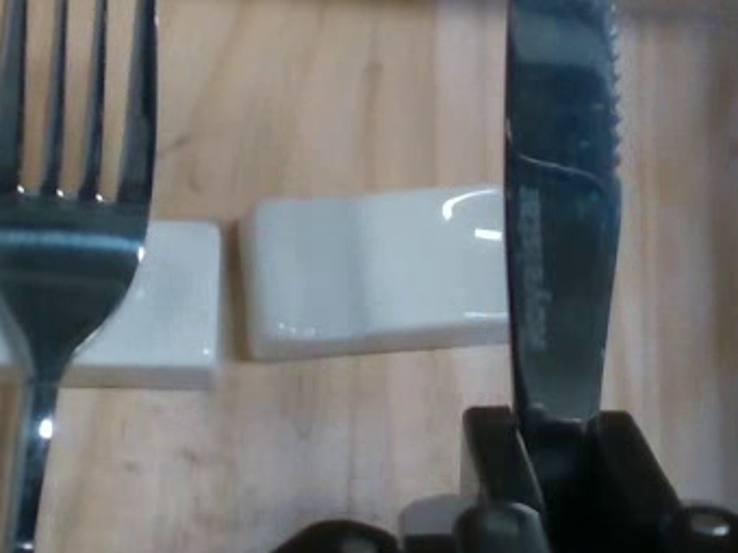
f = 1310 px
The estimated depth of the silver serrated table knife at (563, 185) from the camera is 17.5 cm.
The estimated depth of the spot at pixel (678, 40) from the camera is 31.7 cm.
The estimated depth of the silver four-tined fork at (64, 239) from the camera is 25.9 cm.
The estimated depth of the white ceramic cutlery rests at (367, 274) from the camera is 27.3 cm.
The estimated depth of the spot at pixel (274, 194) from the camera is 28.9 cm.
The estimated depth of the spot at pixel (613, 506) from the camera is 15.9 cm.
